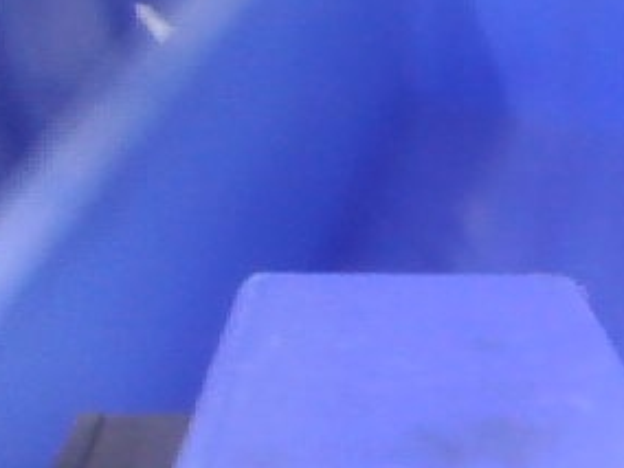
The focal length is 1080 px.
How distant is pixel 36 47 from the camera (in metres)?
0.492

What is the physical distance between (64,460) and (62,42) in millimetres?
434

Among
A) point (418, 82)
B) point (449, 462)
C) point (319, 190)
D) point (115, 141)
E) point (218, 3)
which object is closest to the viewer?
point (449, 462)

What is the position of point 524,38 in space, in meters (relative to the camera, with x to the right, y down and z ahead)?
(0.105, -0.098, 0.534)

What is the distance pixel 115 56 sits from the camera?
562mm

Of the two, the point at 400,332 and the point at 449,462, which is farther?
the point at 400,332

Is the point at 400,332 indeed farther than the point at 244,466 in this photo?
Yes

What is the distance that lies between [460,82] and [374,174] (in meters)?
0.076

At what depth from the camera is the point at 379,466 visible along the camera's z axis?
82mm

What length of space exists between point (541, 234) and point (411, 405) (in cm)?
42.3

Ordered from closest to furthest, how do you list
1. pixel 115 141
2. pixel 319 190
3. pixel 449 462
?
pixel 449 462
pixel 115 141
pixel 319 190

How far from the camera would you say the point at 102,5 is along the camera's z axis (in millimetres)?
540

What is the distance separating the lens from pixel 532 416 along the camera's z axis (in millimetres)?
88

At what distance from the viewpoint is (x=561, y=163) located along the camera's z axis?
534mm

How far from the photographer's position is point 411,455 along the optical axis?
8.3 cm

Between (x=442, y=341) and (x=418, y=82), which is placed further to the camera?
(x=418, y=82)

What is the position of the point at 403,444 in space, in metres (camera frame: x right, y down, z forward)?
(0.007, 0.016, 0.084)

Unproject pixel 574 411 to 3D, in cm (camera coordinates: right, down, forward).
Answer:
(2.1, 1.5, 8.9)

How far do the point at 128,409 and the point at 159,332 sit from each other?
0.083 feet

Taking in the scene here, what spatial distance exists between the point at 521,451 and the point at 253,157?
1.036ft

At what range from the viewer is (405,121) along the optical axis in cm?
56.3

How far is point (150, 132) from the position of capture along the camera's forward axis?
0.321m

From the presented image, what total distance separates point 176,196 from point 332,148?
0.145m
